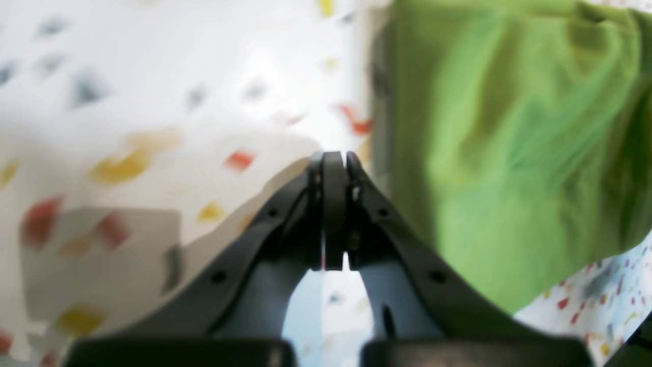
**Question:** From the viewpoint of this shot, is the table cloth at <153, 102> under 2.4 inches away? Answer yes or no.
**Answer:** no

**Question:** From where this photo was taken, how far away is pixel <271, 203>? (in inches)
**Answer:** approx. 3.6 inches

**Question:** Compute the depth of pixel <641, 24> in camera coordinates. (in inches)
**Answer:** approx. 7.3 inches

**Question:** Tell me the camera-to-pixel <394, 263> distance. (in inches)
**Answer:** approx. 2.9 inches

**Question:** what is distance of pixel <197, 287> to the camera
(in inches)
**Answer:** approx. 2.4 inches

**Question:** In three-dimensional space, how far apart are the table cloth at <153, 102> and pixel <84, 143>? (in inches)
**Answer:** approx. 0.9 inches

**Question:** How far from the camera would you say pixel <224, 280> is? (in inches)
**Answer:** approx. 2.6 inches

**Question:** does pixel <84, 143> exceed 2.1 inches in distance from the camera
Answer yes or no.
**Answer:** yes

